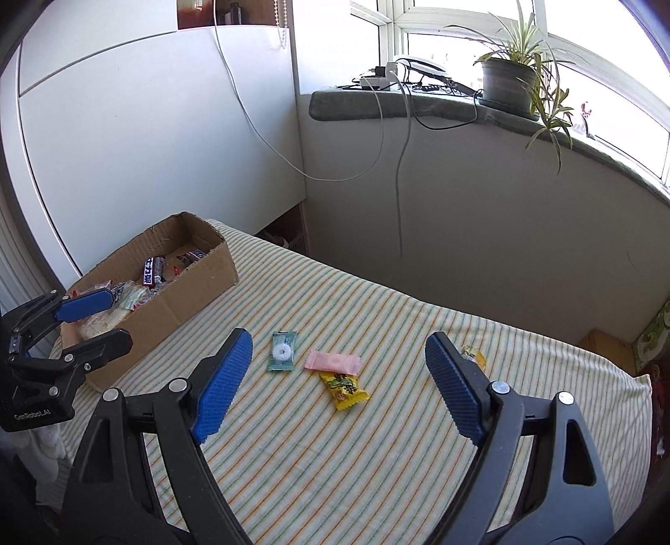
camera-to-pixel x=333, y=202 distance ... 70.6 cm
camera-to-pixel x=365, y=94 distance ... 47.6 cm
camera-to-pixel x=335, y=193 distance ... 68.0 cm
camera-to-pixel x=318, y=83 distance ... 59.9 cm
